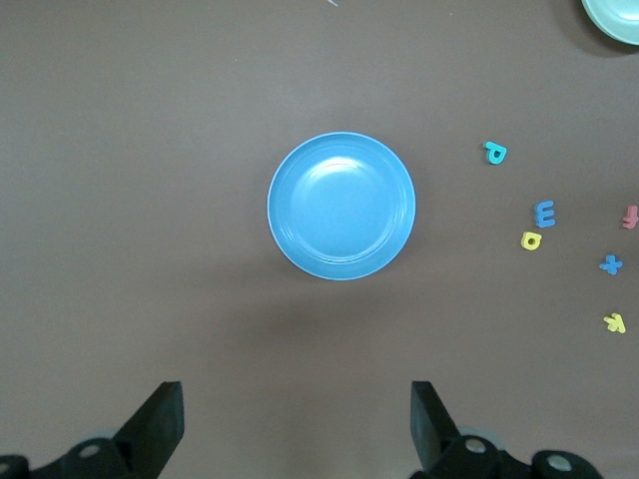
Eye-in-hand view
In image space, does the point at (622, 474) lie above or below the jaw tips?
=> In the picture, the point at (622, 474) is below the jaw tips.
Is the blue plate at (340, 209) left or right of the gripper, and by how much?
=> Measured sideways from the fingers, the position of the blue plate at (340, 209) is 35 mm right.
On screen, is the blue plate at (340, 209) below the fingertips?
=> No.
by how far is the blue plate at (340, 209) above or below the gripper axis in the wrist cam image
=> The vertical component of the blue plate at (340, 209)'s offset from the gripper axis, in the wrist image, is 77 mm up.
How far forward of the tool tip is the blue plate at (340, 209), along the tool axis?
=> Counting only the direction the gripper points, the blue plate at (340, 209) is ahead of the jaw tips by 378 mm.
